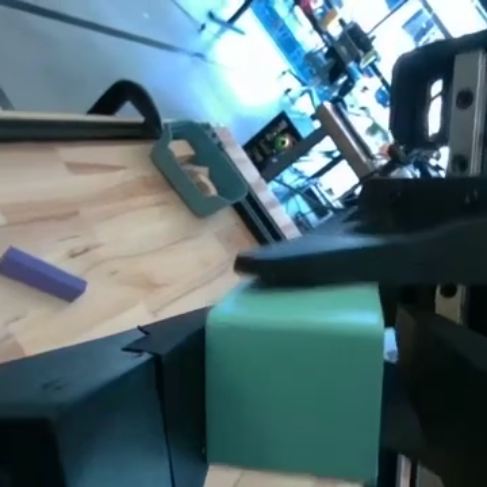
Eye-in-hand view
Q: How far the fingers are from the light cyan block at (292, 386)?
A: 2.9 cm.
